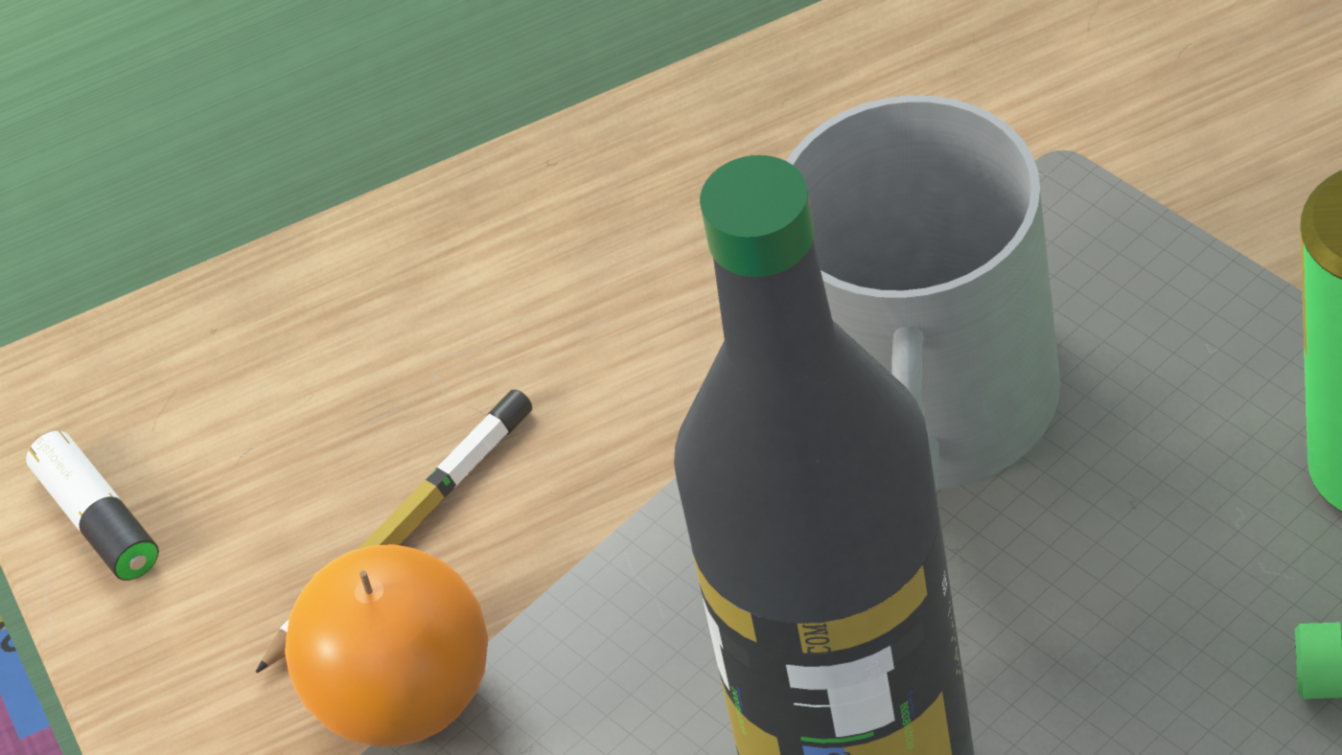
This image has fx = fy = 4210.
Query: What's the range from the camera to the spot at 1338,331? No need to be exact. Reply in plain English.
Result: Looking through the camera, the spot at 1338,331 is about 4 feet away.
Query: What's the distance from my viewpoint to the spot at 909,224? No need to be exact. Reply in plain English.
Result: The picture puts the spot at 909,224 at a depth of 5 feet.
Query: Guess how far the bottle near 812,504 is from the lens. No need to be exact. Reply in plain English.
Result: The estimated depth of the bottle near 812,504 from the camera is 4 feet.
